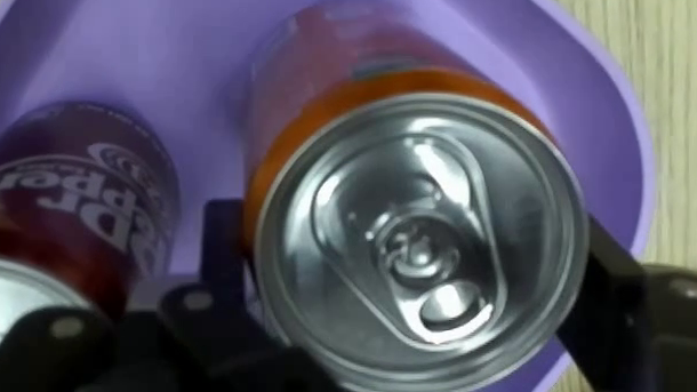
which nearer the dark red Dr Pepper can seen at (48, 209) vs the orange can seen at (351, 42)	dark red Dr Pepper can
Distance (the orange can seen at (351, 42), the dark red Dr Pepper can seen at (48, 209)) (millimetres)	71
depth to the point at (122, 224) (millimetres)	168
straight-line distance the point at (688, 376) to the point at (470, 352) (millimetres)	54
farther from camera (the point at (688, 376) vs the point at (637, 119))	point at (637, 119)
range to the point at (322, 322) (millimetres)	149
